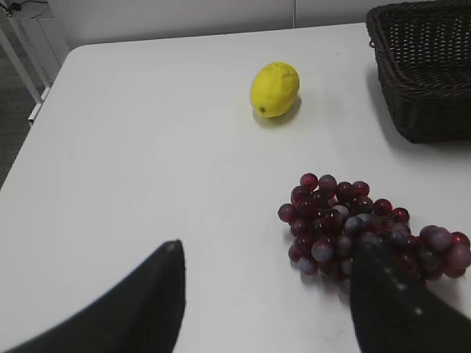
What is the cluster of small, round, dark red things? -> A bunch of grapes
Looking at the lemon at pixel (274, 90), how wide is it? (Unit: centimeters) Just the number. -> 6.0
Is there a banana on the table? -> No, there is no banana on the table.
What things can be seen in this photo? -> A lemon, grapes, a dark basket, a white table and dark gripper fingers
